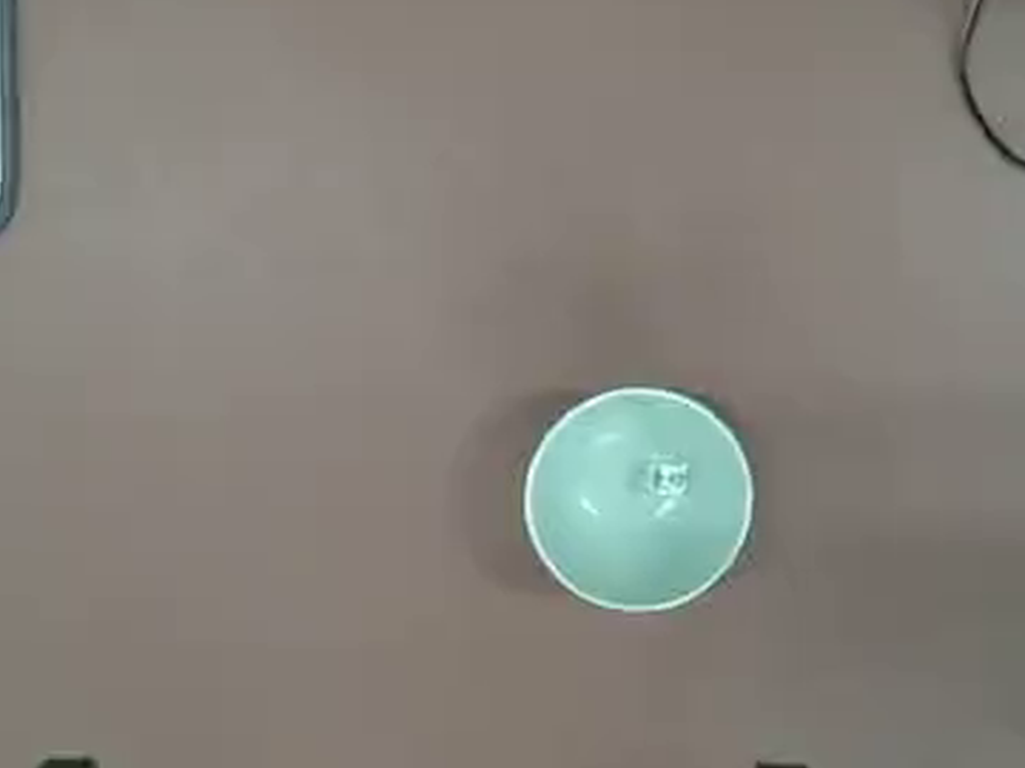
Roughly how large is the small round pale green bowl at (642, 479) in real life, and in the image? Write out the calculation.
Actual size ≈ 12.5 cm
Edge pixels: (525, 500), (753, 500)
Size in the image = 753 − 525 = 228 px
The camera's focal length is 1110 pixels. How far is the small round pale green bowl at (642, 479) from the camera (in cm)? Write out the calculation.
Depth = focal length × actual size / size in the image = 1110 × 12.5 / 228 = 60.9 cm
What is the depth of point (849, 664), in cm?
64.9
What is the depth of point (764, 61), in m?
0.613
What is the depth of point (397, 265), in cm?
62.9
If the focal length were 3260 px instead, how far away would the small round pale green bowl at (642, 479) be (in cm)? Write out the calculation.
Depth = focal length × actual size / size in the image = 3260 × 12.5 / 228 = 178.7 cm
